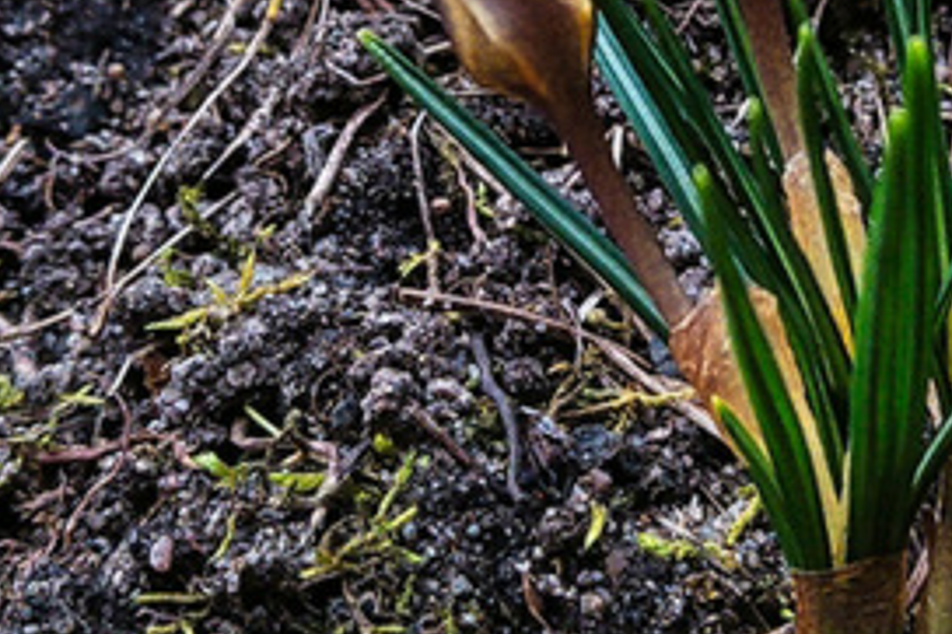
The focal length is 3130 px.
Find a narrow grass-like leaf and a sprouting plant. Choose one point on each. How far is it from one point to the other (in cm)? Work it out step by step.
Narrow grass-like leaf: pixel (894, 331), depth ≈ 18.0 cm
Sprouting plant: pixel (796, 201), depth ≈ 19.8 cm
Gap across the image ≈ 0.9 cm
Depth gap = 19.8 - 18.0 = 1.8 cm
Total distance = sqrt(gap across the image^2 + depth gap^2) = sqrt(0.9^2 + 1.8^2) = 2.0 cm
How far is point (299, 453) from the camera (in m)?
0.231
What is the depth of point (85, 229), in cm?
25.9
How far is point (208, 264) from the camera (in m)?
0.250
